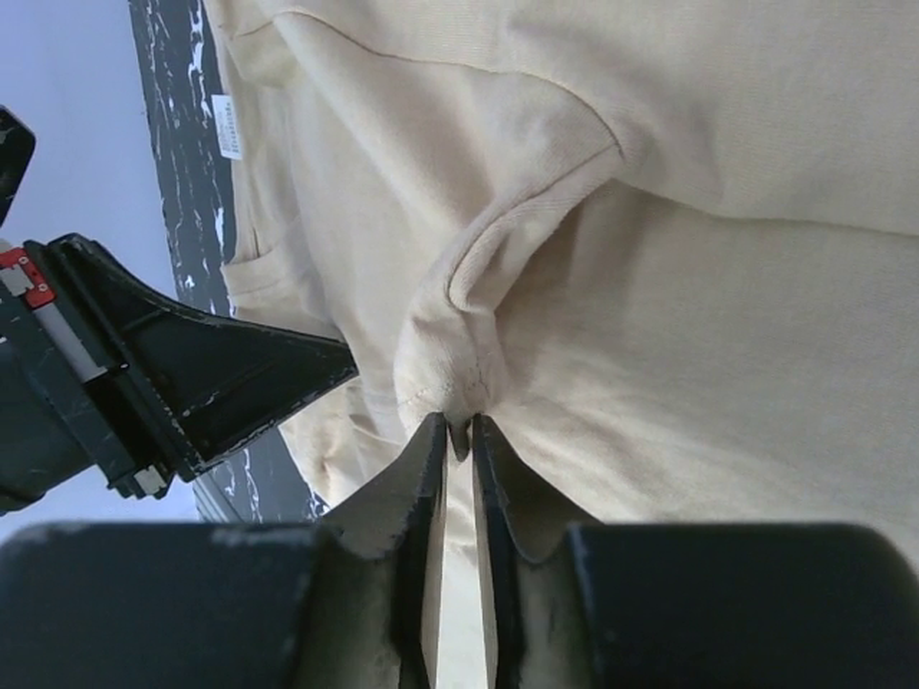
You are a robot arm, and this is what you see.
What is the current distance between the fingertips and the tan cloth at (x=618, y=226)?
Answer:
around 2.5 inches
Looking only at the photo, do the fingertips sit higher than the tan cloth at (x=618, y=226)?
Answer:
no
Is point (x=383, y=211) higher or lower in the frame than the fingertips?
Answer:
higher
